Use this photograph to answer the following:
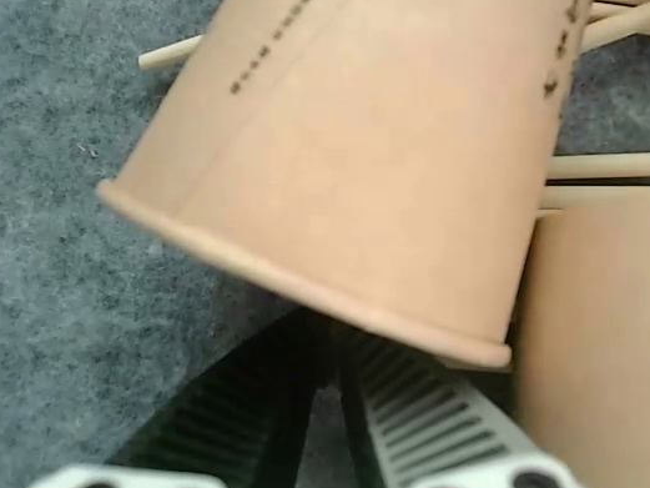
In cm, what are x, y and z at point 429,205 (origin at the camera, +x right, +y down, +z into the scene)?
(1.3, -0.5, 7.2)

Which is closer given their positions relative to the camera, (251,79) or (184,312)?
(251,79)

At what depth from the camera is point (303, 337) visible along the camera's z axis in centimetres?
11.7

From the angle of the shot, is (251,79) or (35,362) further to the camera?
(35,362)

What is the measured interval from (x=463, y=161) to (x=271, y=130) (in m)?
0.025

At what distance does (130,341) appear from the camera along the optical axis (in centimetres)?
14.5

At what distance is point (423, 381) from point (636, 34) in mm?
103

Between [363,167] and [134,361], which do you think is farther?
[134,361]

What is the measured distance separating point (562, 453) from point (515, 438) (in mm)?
14

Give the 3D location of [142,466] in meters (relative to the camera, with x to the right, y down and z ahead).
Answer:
(-0.025, 0.030, 0.080)

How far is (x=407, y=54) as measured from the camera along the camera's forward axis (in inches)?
2.76

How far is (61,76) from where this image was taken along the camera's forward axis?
0.506 ft

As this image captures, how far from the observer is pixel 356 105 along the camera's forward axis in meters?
0.070

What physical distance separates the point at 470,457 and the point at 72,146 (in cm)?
12.7

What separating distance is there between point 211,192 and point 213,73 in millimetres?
19

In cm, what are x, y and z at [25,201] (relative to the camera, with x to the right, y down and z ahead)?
(-7.9, -1.1, 15.2)

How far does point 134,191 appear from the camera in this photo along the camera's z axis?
0.079 metres

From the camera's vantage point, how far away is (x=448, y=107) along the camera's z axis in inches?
2.82

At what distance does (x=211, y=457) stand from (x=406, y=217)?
4.4 cm

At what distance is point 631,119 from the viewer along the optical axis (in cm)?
13.2

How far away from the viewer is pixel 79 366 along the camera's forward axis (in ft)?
0.479
